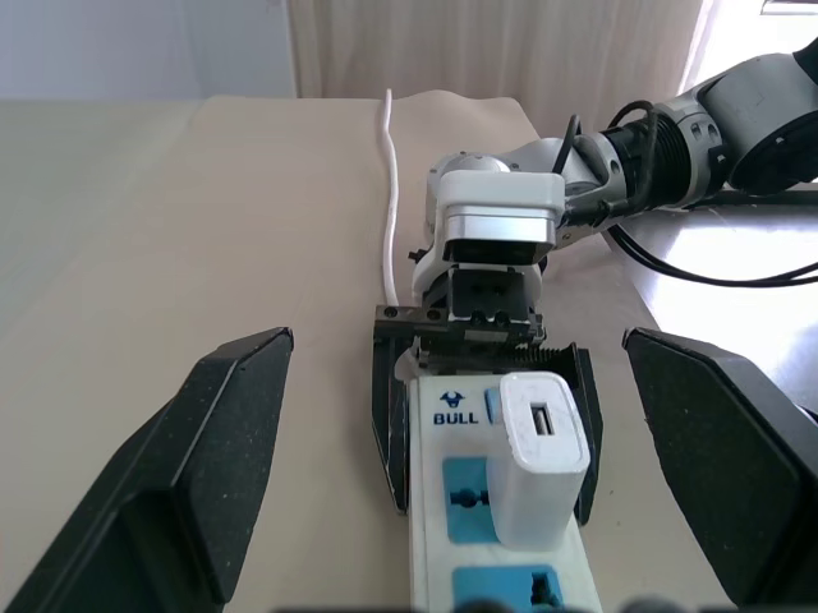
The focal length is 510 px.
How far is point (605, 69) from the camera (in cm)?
127.4
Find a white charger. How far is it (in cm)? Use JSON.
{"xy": [538, 466], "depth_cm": 13.9}
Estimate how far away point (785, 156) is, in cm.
27.2
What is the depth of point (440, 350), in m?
0.233
